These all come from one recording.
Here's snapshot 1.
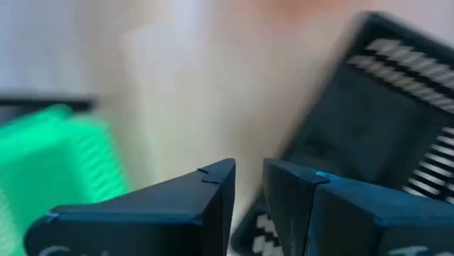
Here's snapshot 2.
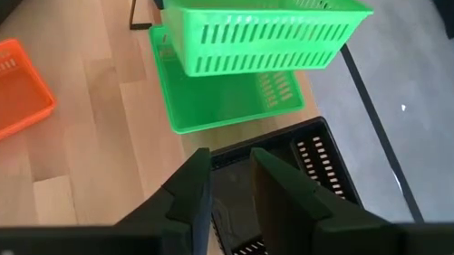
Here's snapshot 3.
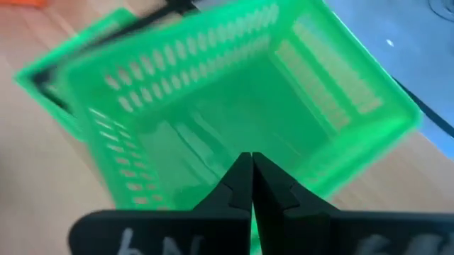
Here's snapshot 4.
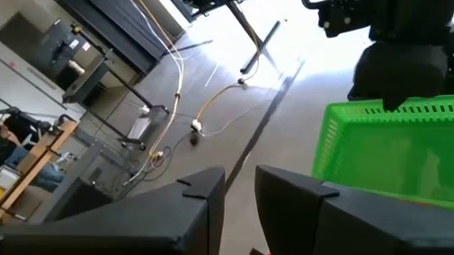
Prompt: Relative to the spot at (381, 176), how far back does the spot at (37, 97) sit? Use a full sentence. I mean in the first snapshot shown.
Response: Depth-wise, the spot at (37, 97) exceeds the spot at (381, 176) by 31 mm.

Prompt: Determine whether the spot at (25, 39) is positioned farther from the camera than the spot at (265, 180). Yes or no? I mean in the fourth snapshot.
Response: Yes

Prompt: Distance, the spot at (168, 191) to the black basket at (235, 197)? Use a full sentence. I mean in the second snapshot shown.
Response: The direct distance between the spot at (168, 191) and the black basket at (235, 197) works out to 269 mm.

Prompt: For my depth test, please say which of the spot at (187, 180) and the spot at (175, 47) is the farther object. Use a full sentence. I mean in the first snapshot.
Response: Between the spot at (187, 180) and the spot at (175, 47), the more distant from the lens is the spot at (175, 47).

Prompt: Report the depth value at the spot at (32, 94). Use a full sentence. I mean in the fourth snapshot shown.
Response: In camera coordinates, the spot at (32, 94) has a depth of 3080 mm.

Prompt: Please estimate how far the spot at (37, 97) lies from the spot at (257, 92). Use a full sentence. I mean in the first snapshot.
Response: distance from the spot at (37, 97) to the spot at (257, 92) is roughly 195 mm

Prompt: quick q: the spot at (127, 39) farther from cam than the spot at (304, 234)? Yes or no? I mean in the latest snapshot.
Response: Yes

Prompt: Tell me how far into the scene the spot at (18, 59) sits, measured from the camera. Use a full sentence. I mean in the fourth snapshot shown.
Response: The photo places the spot at (18, 59) at a depth of 3024 mm.

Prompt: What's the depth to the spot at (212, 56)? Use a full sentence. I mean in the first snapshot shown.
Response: The depth of the spot at (212, 56) is 181 mm.

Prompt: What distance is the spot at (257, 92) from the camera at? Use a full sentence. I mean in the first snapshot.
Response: In camera coordinates, the spot at (257, 92) has a depth of 179 mm.

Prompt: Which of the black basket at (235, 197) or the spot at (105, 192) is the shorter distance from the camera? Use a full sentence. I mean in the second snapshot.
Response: Of the black basket at (235, 197) and the spot at (105, 192), the shallower in depth is the black basket at (235, 197).

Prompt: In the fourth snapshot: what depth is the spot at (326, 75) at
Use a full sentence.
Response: The camera's distance to the spot at (326, 75) comes out to 793 mm.

